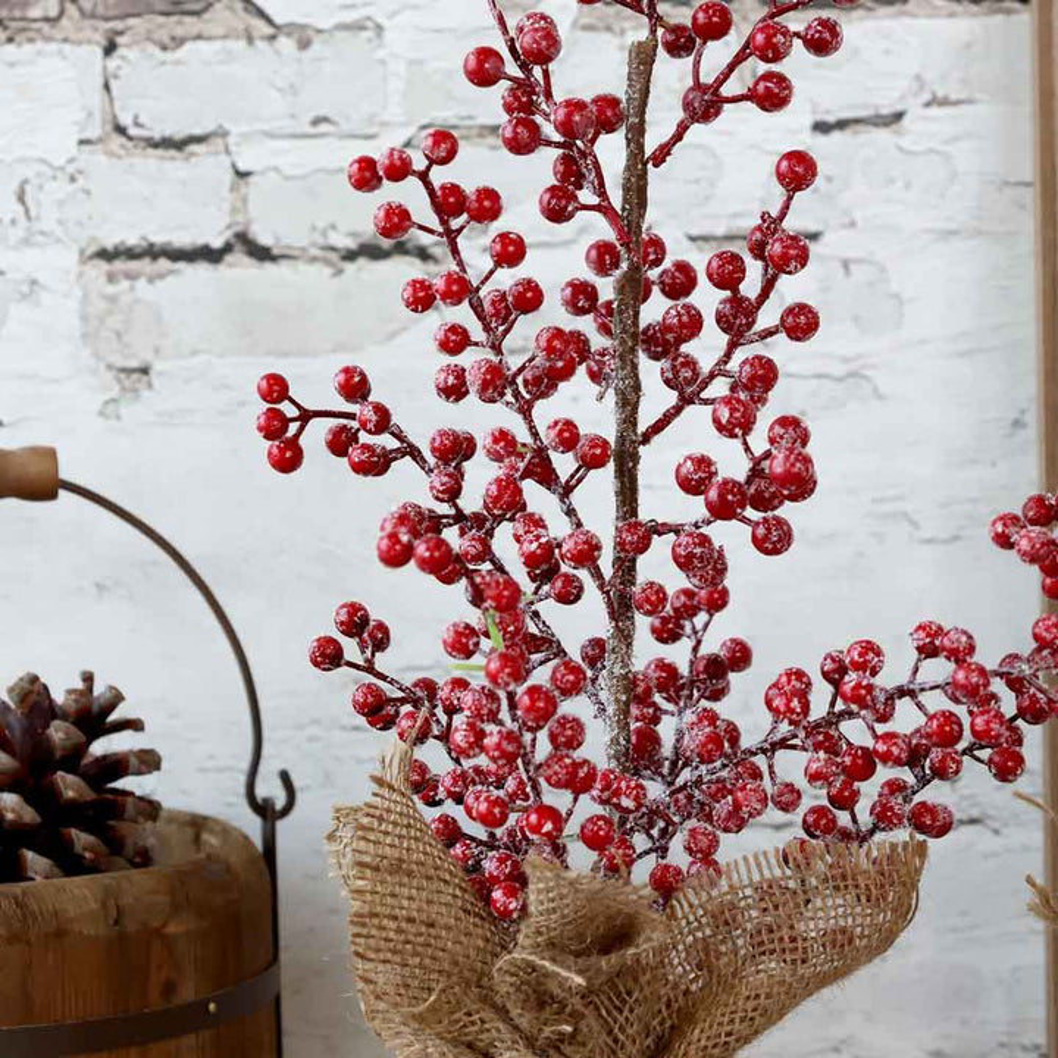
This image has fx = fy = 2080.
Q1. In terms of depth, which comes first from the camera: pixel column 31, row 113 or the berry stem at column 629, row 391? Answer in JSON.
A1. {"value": "berry stem at column 629, row 391"}

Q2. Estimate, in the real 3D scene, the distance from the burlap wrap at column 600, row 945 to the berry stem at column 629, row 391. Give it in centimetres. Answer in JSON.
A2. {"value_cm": 18.9}

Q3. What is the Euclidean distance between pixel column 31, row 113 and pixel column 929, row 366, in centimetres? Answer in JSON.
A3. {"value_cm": 46.5}

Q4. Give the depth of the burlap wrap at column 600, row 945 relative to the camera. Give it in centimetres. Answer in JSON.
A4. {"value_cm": 68.2}

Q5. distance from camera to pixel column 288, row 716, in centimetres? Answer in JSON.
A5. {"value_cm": 103.0}

